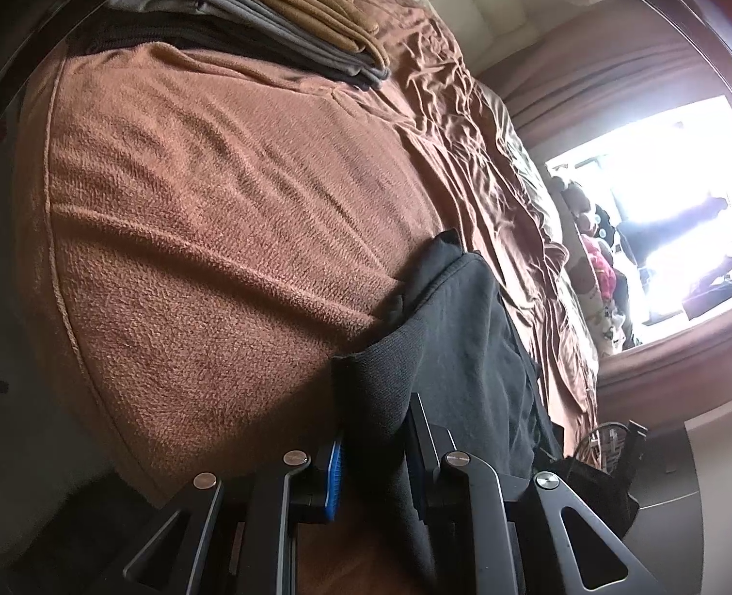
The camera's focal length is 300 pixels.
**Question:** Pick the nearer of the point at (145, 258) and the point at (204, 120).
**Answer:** point at (145, 258)

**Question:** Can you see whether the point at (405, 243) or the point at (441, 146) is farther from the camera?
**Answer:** point at (441, 146)

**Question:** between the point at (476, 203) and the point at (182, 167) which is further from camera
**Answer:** point at (476, 203)

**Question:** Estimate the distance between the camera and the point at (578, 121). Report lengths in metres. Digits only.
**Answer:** 1.072

